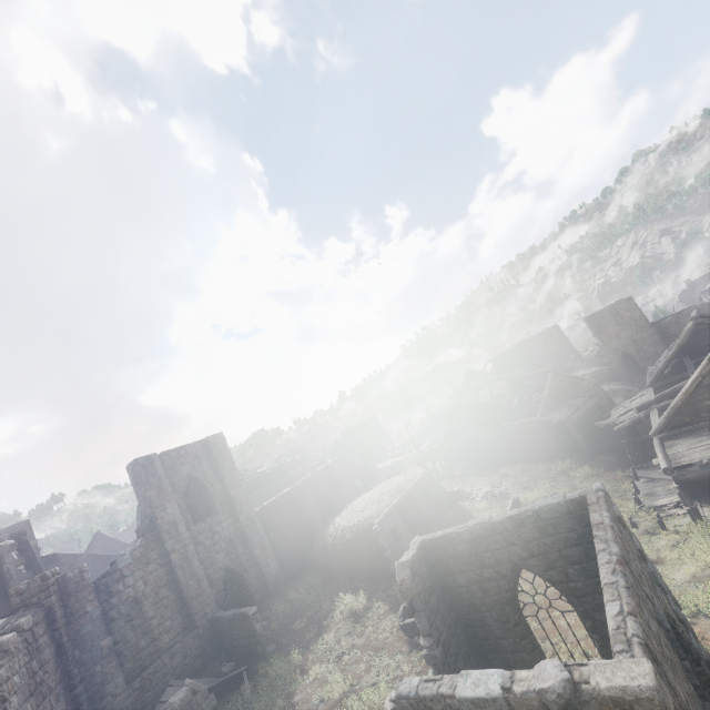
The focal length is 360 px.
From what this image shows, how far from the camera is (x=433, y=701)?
5.71 meters

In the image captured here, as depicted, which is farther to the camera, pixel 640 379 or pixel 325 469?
pixel 640 379

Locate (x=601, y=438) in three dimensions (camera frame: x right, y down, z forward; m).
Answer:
(20.31, 6.89, 29.20)

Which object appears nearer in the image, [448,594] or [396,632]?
[448,594]

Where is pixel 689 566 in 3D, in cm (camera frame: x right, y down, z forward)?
(1292, 816, 1371)

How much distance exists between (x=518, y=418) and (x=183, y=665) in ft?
99.4

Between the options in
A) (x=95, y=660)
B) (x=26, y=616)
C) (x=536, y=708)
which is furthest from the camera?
(x=95, y=660)

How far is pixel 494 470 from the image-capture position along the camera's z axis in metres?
32.7

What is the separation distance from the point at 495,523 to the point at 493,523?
0.22 feet

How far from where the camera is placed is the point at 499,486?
26656 millimetres

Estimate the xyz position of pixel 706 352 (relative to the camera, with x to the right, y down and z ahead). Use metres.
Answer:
(26.10, -0.21, 26.39)

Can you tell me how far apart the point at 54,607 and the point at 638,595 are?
20510 mm

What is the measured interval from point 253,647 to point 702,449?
2285cm

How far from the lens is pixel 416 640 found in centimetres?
1473

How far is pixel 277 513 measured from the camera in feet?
84.5

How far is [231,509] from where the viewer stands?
23344mm

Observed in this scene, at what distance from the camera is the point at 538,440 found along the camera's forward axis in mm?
29781

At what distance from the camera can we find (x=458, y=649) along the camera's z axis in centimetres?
1040

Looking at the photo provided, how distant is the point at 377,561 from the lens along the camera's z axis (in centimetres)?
2020

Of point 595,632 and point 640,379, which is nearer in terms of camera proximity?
point 595,632

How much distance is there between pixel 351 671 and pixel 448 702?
11.7 metres

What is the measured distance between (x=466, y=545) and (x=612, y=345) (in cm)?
4614

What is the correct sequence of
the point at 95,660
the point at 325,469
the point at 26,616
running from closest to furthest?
the point at 26,616 → the point at 95,660 → the point at 325,469
